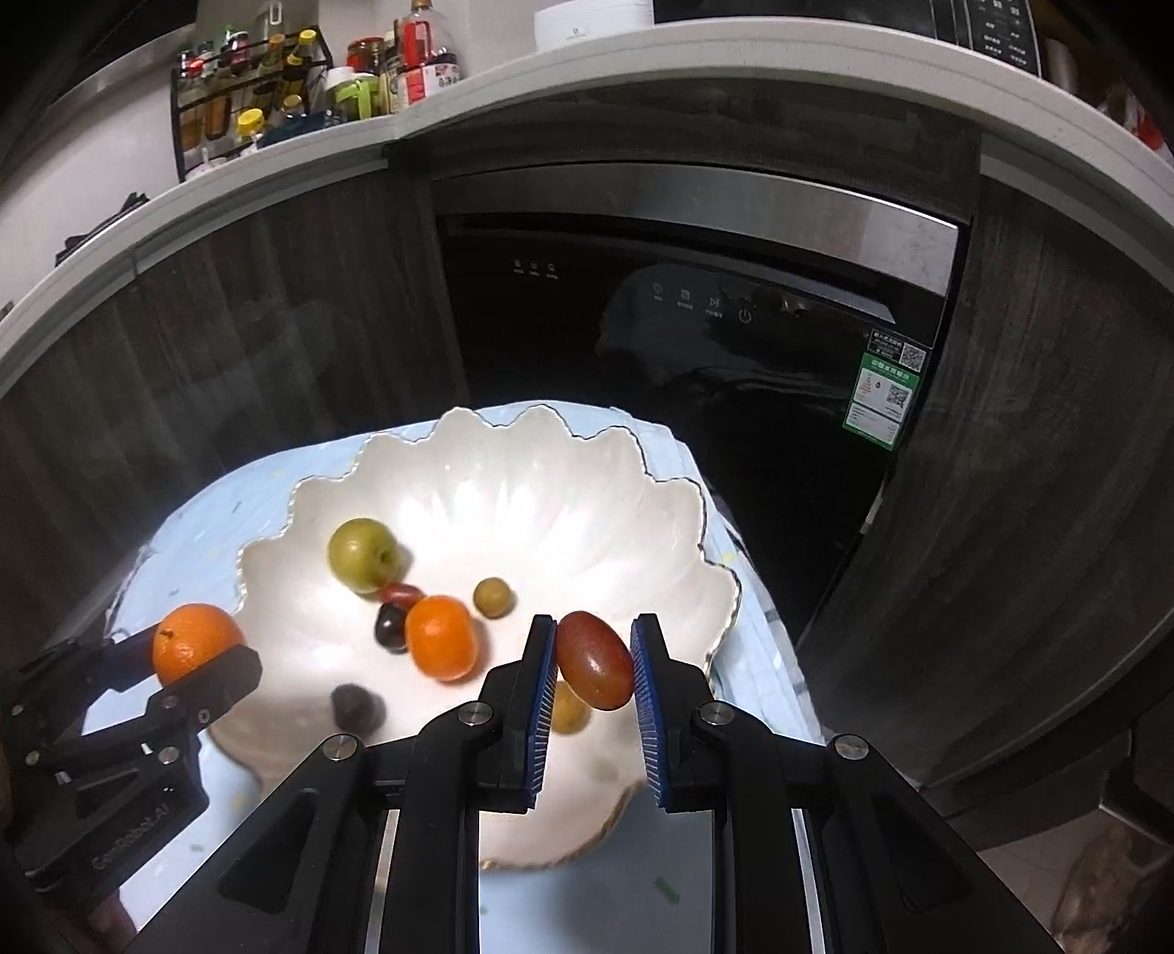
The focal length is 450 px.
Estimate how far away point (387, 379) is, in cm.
62.0
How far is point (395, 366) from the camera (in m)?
0.619
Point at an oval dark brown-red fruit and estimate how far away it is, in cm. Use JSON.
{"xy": [593, 657], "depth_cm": 11.4}
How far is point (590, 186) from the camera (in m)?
0.327
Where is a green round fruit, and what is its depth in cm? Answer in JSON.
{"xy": [365, 551], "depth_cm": 24.9}
